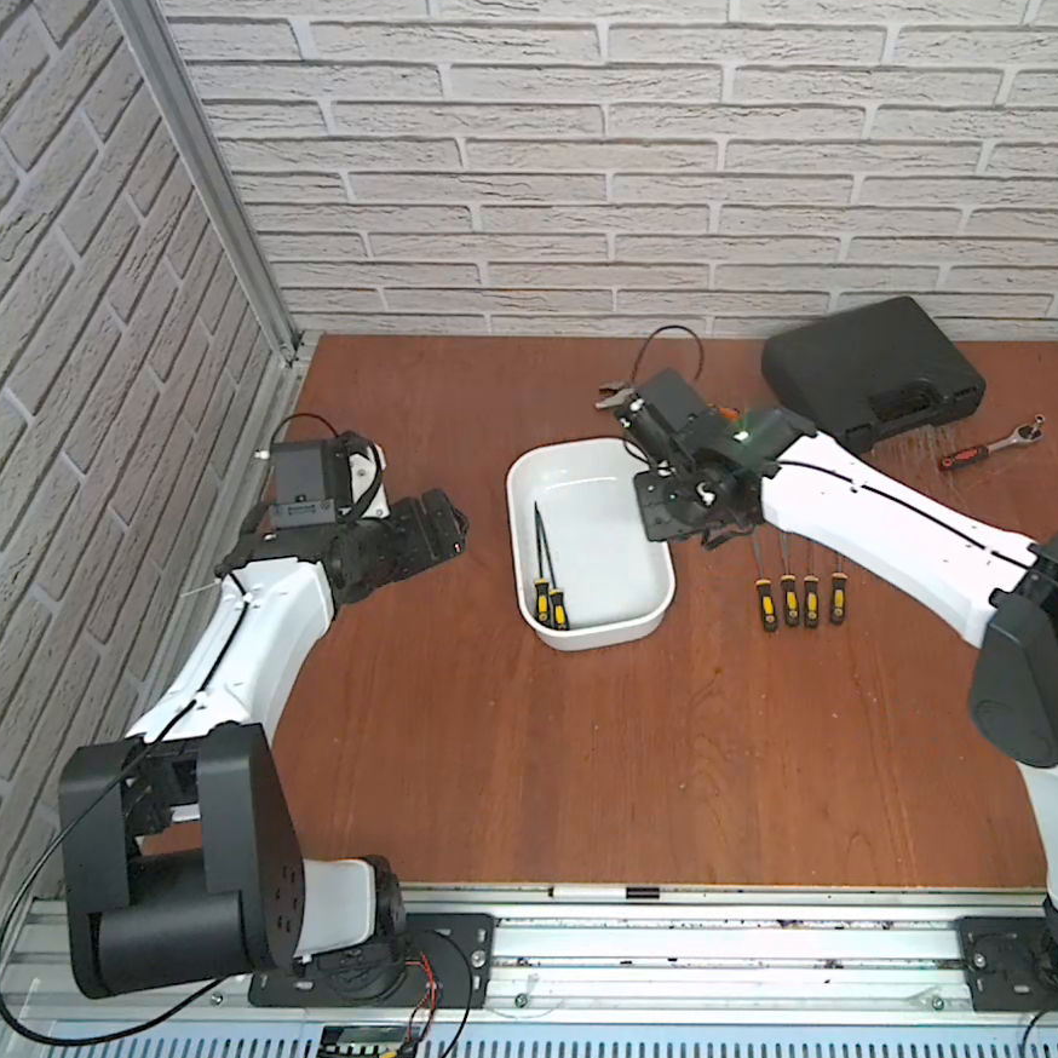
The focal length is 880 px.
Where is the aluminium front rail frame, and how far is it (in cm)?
(735, 999), 75.0 cm
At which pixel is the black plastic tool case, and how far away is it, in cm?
(901, 369), 114.8 cm
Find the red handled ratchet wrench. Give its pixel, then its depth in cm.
(1028, 432), 111.5 cm
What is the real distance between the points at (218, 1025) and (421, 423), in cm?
65.8
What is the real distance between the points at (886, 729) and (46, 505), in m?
0.821
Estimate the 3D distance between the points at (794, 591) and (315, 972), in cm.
56.9
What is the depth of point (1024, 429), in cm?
111.5
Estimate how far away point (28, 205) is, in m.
0.757
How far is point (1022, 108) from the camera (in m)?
1.005
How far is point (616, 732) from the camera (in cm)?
88.8
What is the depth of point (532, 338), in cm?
124.2
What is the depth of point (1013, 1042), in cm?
72.1
